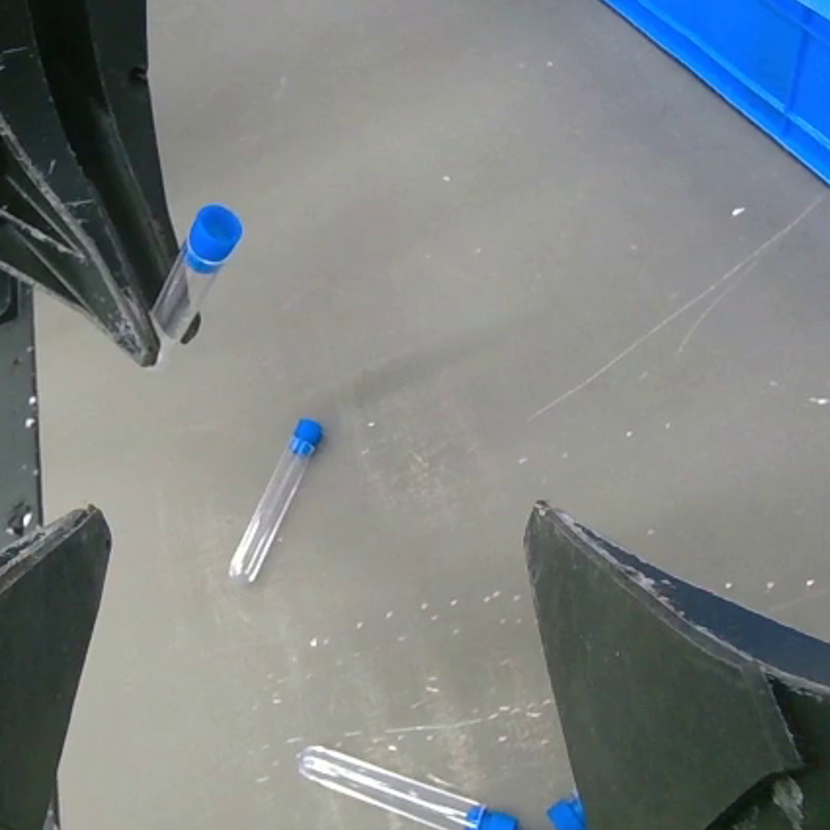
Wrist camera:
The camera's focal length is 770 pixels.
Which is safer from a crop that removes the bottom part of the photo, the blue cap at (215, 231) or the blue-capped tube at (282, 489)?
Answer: The blue cap
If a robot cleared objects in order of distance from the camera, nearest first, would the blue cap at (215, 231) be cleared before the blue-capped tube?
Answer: Yes
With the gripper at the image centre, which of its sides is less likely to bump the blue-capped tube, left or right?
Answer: Right
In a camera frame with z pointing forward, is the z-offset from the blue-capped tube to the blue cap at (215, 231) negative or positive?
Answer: Negative
